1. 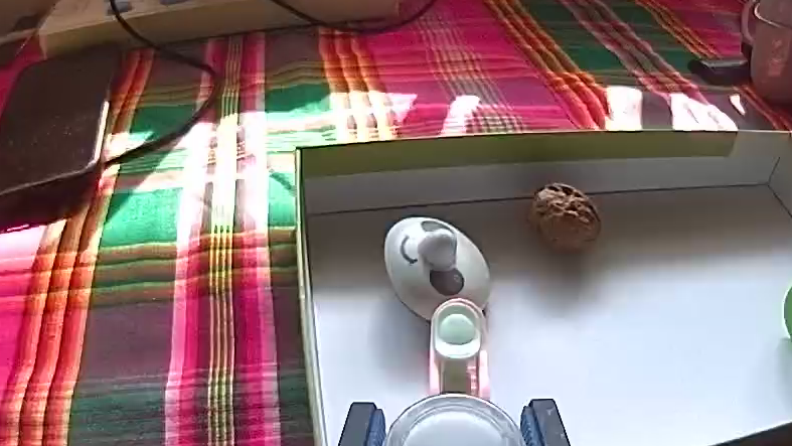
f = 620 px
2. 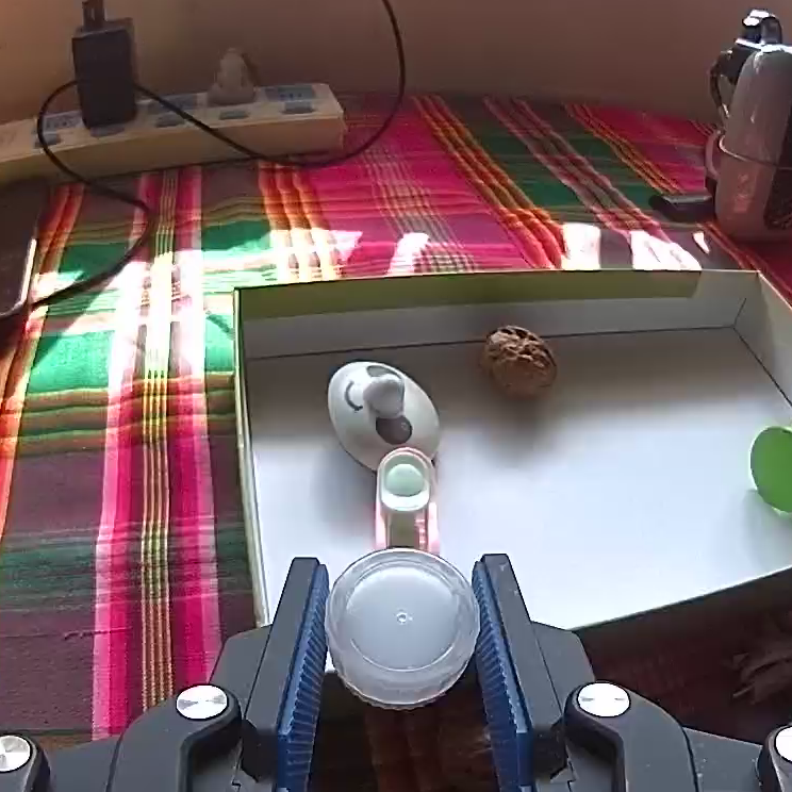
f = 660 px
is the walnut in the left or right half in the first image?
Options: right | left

right

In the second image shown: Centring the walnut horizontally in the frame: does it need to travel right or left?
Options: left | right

left

